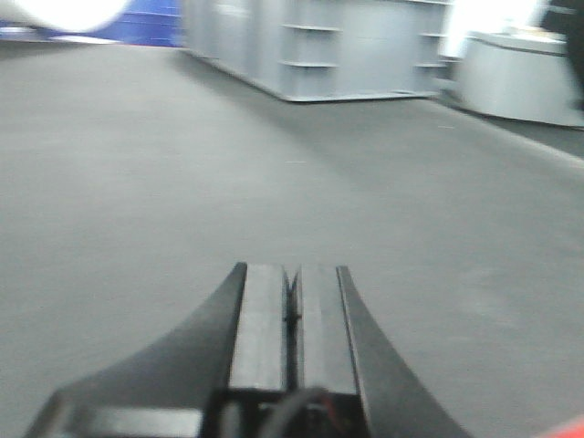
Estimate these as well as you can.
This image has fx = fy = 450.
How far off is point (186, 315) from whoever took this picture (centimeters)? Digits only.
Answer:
29.6
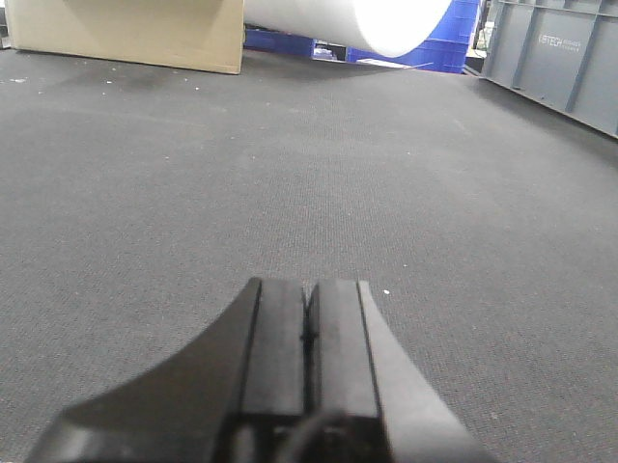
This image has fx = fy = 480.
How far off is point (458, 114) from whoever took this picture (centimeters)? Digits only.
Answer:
90.6
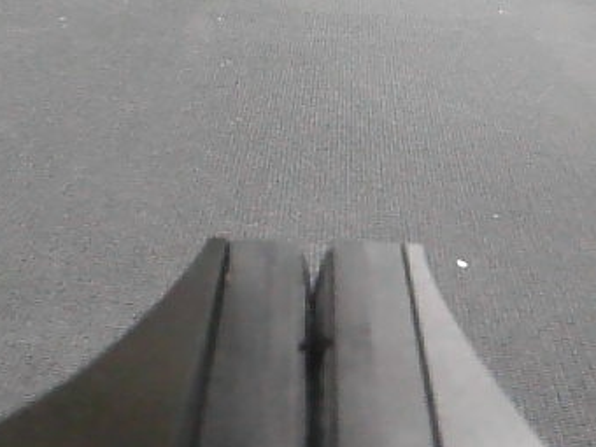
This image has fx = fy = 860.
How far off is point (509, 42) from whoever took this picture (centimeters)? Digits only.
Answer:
58.9
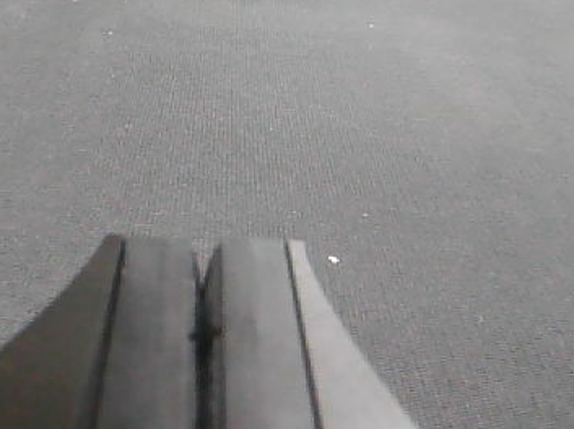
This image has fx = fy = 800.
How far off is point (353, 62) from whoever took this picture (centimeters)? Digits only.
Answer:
58.3
